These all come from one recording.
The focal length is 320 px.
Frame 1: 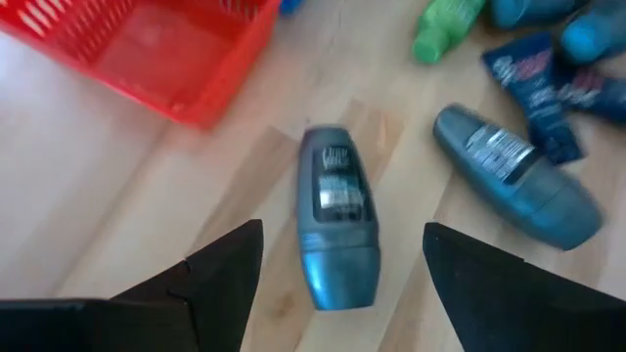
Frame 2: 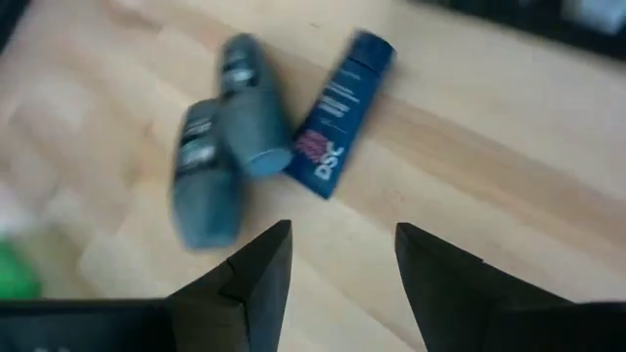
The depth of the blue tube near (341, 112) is 198 millimeters.
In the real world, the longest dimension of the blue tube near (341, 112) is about 104 millimeters.
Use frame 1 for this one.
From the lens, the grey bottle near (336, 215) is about 176 millimeters away.
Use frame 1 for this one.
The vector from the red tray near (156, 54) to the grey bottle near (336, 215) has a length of 167 millimeters.
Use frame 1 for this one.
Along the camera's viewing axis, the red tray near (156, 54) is 217 millimeters out.
